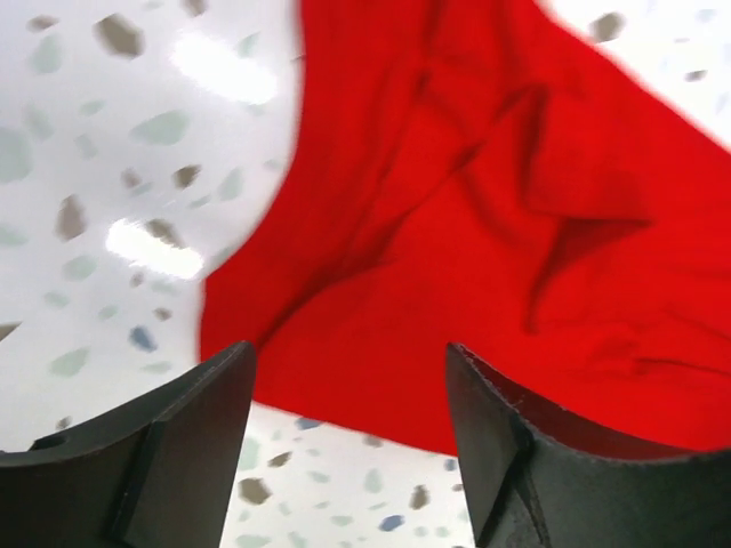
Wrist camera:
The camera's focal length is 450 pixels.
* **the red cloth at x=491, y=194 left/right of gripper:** right
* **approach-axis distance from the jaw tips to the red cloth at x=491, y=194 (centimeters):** 11
